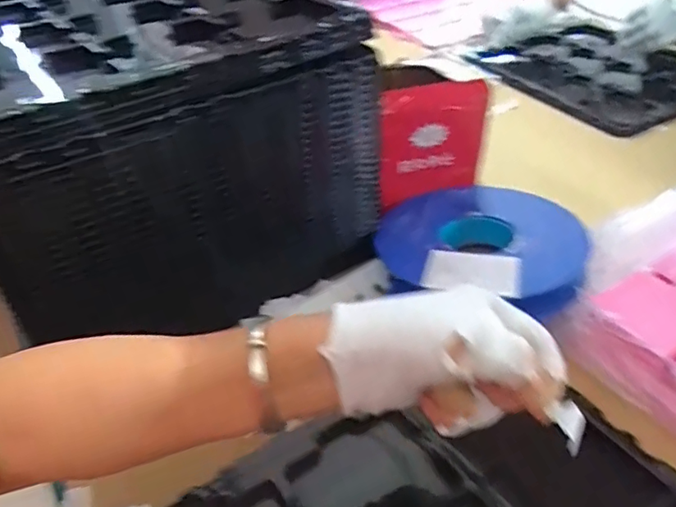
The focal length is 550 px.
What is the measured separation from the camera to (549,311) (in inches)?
19.03

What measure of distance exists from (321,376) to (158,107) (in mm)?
226

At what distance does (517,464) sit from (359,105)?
13.00 inches

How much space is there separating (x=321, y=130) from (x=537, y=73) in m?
0.68

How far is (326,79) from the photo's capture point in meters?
0.44

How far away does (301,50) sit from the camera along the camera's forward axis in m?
0.45

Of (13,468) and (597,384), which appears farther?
(597,384)

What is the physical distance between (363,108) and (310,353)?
271 millimetres

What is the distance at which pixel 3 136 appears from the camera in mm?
347

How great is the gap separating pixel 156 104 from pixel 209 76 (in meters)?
0.05

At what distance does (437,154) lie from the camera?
0.61 meters

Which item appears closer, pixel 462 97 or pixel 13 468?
pixel 13 468

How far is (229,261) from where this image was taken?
1.809 ft

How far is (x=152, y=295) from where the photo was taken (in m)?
0.55

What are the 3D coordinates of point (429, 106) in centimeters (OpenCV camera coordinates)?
(9.5, -15.2, 57.3)

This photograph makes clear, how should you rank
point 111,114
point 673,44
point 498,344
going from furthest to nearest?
point 673,44, point 111,114, point 498,344

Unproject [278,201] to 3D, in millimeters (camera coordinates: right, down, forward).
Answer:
(-55, -49, 516)

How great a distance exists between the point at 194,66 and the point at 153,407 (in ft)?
0.79

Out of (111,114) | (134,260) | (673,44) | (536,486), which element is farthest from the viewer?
(673,44)

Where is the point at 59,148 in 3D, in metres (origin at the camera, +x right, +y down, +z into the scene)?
(-0.179, -0.068, 0.356)

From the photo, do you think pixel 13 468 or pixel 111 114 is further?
pixel 111 114

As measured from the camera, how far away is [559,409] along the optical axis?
0.922 feet

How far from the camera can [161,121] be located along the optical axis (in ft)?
1.26
